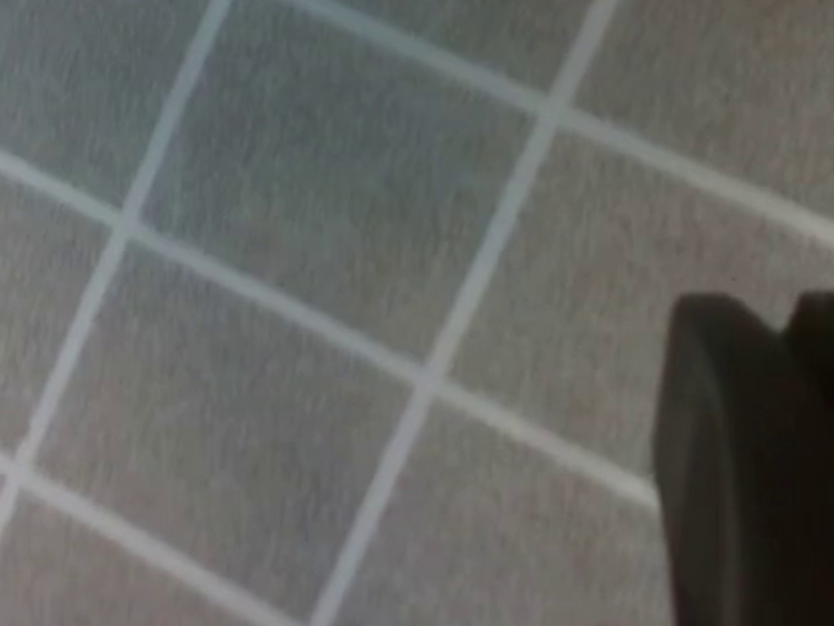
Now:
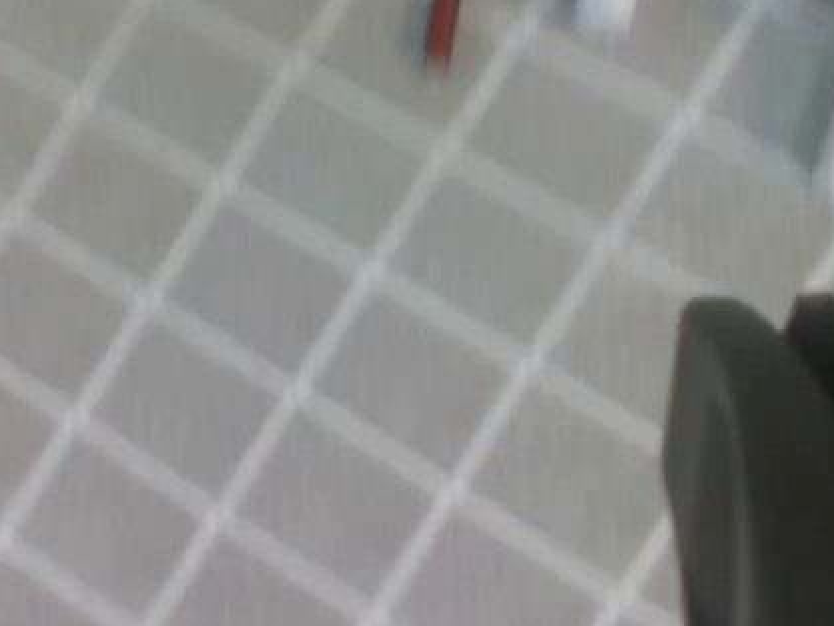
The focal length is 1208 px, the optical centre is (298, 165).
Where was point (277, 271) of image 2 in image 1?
out of view
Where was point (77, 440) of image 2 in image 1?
out of view
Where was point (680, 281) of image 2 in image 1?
out of view
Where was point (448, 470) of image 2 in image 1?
out of view
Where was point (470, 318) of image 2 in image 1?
out of view
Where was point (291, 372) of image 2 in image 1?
out of view
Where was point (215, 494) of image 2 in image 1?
out of view
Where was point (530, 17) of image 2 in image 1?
out of view
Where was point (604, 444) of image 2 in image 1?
out of view
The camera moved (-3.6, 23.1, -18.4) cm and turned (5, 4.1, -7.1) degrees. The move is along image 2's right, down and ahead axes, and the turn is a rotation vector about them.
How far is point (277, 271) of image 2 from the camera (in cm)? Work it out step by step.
Same point in image 1: out of view, so can't triangulate
Depth by eye ≈ 33.0 cm
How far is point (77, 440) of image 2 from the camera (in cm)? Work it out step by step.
Same point in image 1: out of view, so can't triangulate
Depth by eye ≈ 33.4 cm
